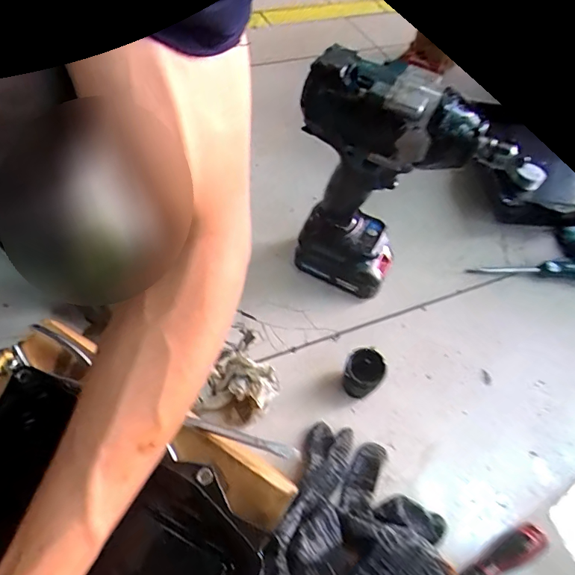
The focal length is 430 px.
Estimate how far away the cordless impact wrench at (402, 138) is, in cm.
43.8
